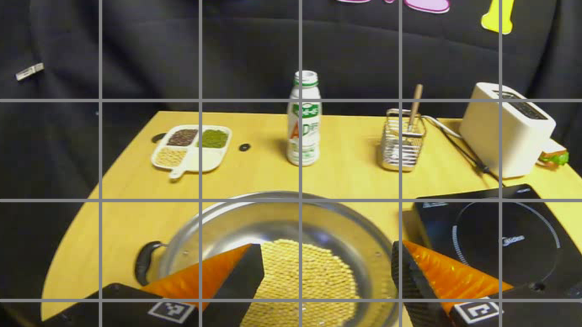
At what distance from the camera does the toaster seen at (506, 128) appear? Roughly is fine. 41 centimetres
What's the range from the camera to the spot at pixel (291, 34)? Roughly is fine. 62 centimetres
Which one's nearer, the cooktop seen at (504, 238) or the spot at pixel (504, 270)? the spot at pixel (504, 270)
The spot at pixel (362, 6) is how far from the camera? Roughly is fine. 56 centimetres
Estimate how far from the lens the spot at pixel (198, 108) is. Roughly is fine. 74 centimetres
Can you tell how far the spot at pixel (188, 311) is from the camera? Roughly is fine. 8 centimetres
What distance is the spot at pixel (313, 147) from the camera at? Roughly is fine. 52 centimetres
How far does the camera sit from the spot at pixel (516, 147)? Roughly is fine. 39 centimetres
